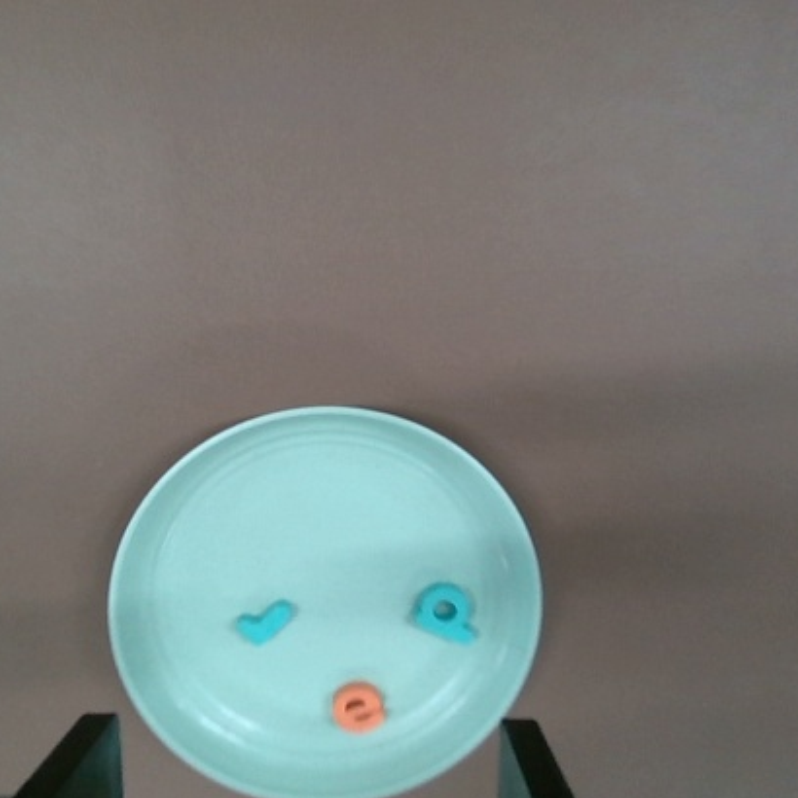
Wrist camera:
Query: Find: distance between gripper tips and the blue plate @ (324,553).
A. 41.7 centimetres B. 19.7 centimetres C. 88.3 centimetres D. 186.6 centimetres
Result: B. 19.7 centimetres
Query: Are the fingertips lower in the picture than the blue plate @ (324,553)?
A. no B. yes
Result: B. yes
